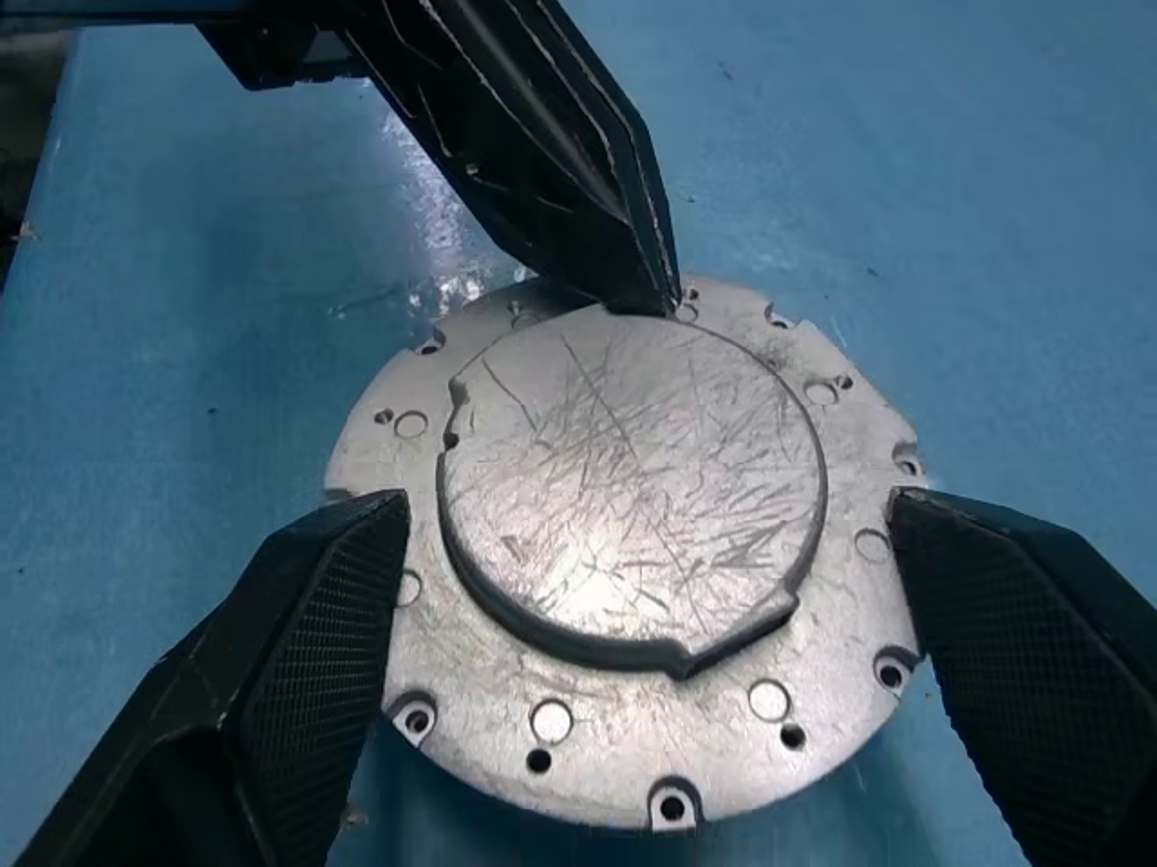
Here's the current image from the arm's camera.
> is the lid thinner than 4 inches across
yes
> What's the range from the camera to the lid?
4.0 inches
